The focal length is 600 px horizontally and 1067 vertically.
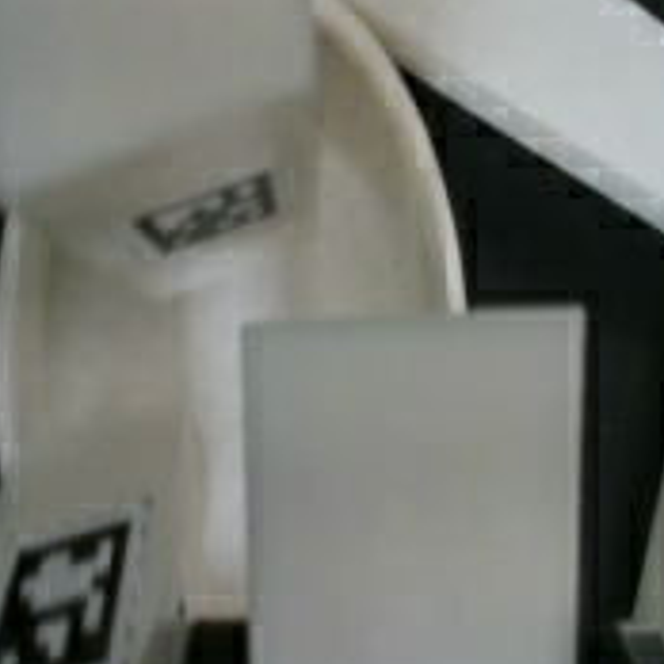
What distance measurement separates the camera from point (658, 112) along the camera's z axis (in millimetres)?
131

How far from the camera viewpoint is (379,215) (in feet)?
0.50

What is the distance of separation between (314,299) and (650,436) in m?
0.10

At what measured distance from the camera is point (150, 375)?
15.4cm

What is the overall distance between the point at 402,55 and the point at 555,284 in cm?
6.2

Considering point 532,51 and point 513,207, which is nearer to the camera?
point 532,51

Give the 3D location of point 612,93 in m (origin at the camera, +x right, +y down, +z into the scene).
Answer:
(0.062, -0.029, 0.130)

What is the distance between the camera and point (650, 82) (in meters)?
0.13

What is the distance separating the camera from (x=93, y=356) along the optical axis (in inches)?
6.00

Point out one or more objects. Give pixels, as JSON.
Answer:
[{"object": "plain white leg block", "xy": [406, 536]}]

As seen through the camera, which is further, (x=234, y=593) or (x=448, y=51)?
(x=234, y=593)

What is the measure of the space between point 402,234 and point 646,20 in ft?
0.20

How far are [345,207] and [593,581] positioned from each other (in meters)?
0.10

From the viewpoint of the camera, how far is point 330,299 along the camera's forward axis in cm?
15.4

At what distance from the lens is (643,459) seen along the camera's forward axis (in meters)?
0.17

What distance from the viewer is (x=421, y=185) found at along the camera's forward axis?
0.13 meters

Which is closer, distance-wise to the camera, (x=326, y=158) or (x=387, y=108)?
(x=387, y=108)

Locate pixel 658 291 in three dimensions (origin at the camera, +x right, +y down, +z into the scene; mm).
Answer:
(92, -6, 166)
